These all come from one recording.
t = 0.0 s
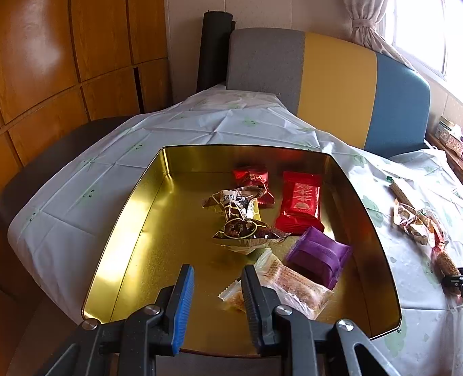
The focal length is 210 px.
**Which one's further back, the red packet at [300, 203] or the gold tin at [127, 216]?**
The red packet

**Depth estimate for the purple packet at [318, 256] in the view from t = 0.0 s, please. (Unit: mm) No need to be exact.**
183 millimeters

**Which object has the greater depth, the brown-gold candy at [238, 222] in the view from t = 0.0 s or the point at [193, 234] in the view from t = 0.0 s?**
The point at [193, 234] in the view from t = 0.0 s

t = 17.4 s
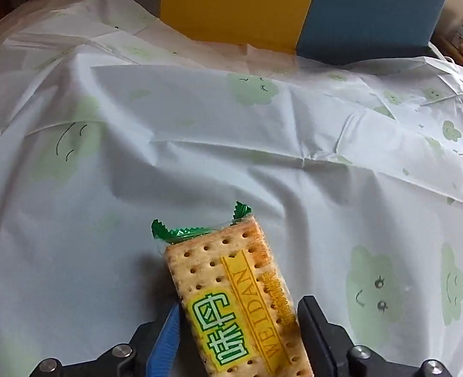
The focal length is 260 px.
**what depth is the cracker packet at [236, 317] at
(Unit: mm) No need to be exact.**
99 millimeters

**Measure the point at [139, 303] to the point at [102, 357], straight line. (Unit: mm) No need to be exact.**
53 millimeters

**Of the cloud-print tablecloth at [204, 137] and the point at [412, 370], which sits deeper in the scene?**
The cloud-print tablecloth at [204, 137]

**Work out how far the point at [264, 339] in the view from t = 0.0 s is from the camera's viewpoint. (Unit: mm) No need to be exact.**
60 millimeters

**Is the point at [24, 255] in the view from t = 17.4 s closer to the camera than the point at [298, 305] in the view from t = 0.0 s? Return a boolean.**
True

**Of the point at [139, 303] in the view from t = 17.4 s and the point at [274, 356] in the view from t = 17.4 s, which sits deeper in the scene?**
The point at [139, 303] in the view from t = 17.4 s

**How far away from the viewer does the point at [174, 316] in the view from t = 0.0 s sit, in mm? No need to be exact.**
66 millimeters

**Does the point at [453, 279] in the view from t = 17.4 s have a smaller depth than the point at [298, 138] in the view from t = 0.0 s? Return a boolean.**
True

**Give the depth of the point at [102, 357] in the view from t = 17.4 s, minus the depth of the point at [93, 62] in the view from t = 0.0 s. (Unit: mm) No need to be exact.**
-607 millimeters

